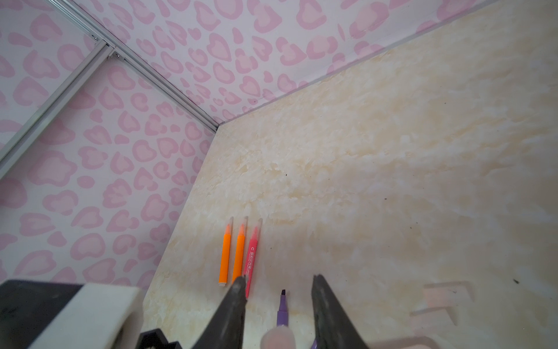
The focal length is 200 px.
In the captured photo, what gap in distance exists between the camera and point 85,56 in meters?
0.569

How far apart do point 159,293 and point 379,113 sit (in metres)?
0.658

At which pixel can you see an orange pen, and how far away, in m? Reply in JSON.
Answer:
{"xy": [224, 256], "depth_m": 0.412}

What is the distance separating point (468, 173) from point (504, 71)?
0.145m

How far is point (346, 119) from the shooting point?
1.268 feet

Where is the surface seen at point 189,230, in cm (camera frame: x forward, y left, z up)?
(57.1, 25.7, -15.2)

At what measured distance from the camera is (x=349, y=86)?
421 mm

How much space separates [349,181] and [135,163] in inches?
26.59

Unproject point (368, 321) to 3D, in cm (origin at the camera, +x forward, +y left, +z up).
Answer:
(22.7, -10.5, -15.9)

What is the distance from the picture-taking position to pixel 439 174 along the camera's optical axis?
24.9 cm

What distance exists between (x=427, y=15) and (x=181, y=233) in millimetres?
763

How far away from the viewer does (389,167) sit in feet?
0.958

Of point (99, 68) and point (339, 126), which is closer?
point (339, 126)

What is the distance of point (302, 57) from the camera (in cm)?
50.4

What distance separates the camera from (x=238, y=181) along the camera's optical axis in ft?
1.734

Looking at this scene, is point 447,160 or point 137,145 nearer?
point 447,160

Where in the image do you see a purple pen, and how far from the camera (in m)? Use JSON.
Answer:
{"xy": [282, 304], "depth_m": 0.290}

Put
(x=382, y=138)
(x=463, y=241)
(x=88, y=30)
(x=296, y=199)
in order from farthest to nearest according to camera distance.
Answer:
1. (x=88, y=30)
2. (x=296, y=199)
3. (x=382, y=138)
4. (x=463, y=241)

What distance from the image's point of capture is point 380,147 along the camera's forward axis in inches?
12.38
